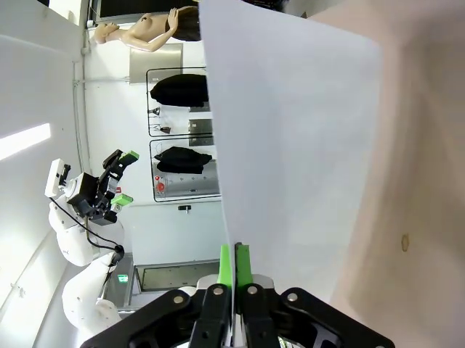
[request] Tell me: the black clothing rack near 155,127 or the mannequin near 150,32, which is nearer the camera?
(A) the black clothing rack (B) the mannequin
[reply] B
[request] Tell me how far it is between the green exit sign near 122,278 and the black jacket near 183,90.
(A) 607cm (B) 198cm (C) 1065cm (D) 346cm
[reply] D
